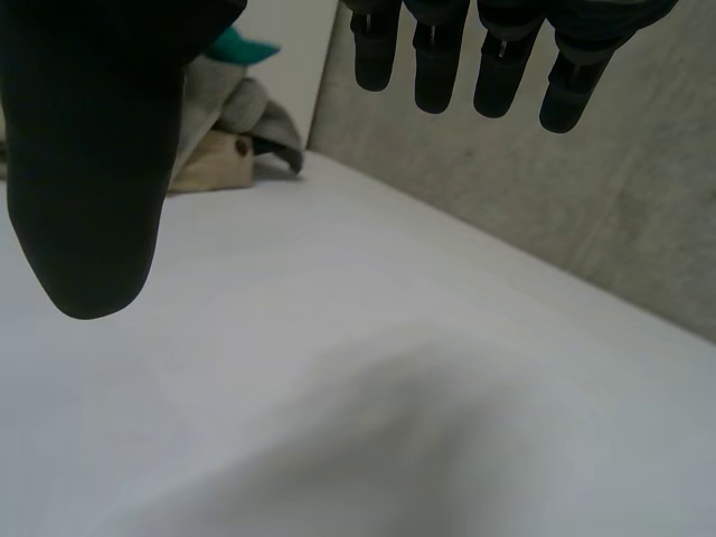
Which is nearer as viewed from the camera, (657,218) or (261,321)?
(261,321)

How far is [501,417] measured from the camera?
0.872 feet

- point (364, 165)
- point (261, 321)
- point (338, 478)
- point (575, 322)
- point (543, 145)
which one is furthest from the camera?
point (364, 165)

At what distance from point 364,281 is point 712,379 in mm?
326

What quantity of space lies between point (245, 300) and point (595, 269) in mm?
469

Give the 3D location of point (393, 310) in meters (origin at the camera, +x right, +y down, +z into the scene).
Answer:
(0.032, 0.037, 0.360)

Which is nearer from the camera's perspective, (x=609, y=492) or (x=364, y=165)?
(x=609, y=492)

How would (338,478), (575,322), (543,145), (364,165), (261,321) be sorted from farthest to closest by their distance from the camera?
(364,165) → (543,145) → (575,322) → (261,321) → (338,478)

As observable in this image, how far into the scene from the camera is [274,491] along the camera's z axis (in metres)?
0.18

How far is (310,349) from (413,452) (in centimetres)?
9.3

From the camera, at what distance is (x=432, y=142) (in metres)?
0.73

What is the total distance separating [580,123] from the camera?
56.5cm

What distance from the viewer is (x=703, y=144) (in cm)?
47.9

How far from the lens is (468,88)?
2.194ft

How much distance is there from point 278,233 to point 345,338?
190 millimetres

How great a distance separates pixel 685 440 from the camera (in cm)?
29.3

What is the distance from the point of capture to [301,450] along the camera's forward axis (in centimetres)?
20.5

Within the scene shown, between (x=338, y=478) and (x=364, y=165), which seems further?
(x=364, y=165)

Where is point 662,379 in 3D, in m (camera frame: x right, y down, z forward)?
(0.259, 0.096, 0.366)

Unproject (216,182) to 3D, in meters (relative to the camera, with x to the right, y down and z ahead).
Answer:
(-0.167, -0.099, 0.534)

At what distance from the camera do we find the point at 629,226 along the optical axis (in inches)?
21.29

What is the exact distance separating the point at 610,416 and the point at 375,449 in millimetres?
181

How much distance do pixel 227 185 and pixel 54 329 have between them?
34.1 centimetres
